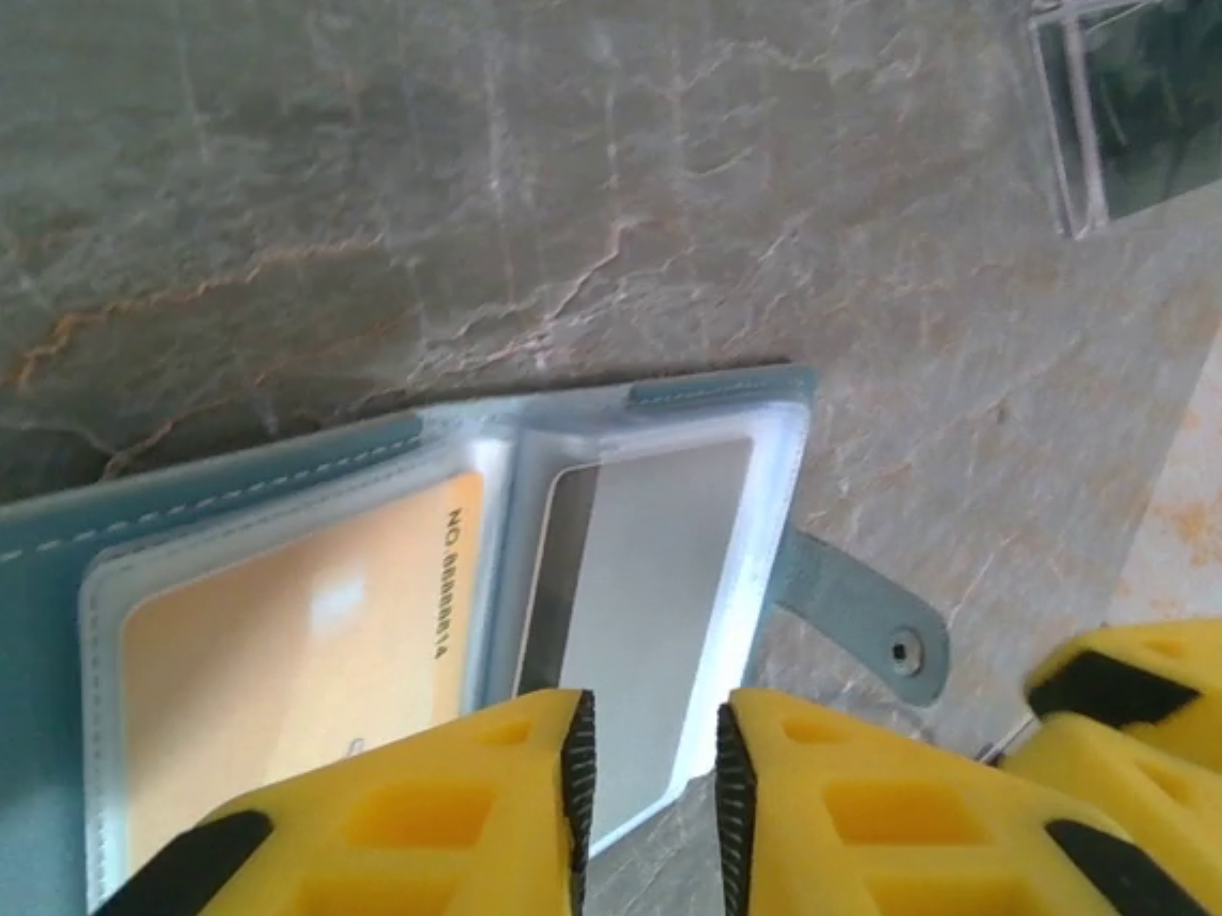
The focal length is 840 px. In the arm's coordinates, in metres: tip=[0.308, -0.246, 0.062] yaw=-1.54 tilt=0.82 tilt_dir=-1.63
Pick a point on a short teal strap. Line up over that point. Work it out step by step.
Short teal strap: pixel (869, 628)
Going straight down, the gripper lands at: (438, 562)
Offset right in the image ≈ 0.085 m
Offset up in the image ≈ -0.058 m
Image right, in the arm's axes = (cos(yaw), sin(yaw)) = (cos(-1.54), sin(-1.54)) = (0.031, -1.000)
Image up, in the arm's axes = (-sin(yaw), cos(yaw)) = (1.000, 0.031)
Move = offset right * image right + offset up * image up = 0.085 * (0.031, -1.000) + (-0.058) * (1.000, 0.031) = (-0.055, -0.087) m
New position = tip + move = (0.308, -0.246) + (-0.055, -0.087) = (0.253, -0.333) m
Distance to move = sqrt((-0.055)^2 + (-0.087)^2) = 0.103 m
Lined up before moving (within 0.02 m)? 0.103 >= 0.02, so no
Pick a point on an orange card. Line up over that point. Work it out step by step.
Orange card: pixel (292, 636)
Going straight down, the gripper lands at: (438, 562)
Offset right in the image ≈ -0.022 m
Offset up in the image ≈ 0.003 m
Image right, in the arm's axes = (cos(yaw), sin(yaw)) = (cos(-1.54), sin(-1.54)) = (0.031, -1.000)
Image up, in the arm's axes = (-sin(yaw), cos(yaw)) = (1.000, 0.031)
Move = offset right * image right + offset up * image up = -0.022 * (0.031, -1.000) + 0.003 * (1.000, 0.031) = (0.002, 0.022) m
New position = tip + move = (0.308, -0.246) + (0.002, 0.022) = (0.310, -0.224) m
Distance to move = sqrt(0.002^2 + 0.022^2) = 0.022 m
Lined up before moving (within 0.02 m)? 0.022 >= 0.02, so no
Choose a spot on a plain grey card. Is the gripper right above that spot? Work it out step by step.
Plain grey card: pixel (655, 544)
Going straight down, the gripper lands at: (438, 562)
Offset right in the image ≈ 0.041 m
Offset up in the image ≈ -0.019 m (measured in the arm's xy plane; from this camera angle, the point appears above the landing spot)
Image right, in the arm's axes = (cos(yaw), sin(yaw)) = (cos(-1.54), sin(-1.54)) = (0.031, -1.000)
Image up, in the arm's axes = (-sin(yaw), cos(yaw)) = (1.000, 0.031)
Move = offset right * image right + offset up * image up = 0.041 * (0.031, -1.000) + (-0.019) * (1.000, 0.031) = (-0.018, -0.042) m
New position = tip + move = (0.308, -0.246) + (-0.018, -0.042) = (0.290, -0.288) m
Distance to move = sqrt((-0.018)^2 + (-0.042)^2) = 0.046 m
Lined up (within 0.02 m)? 0.046 >= 0.02, so no
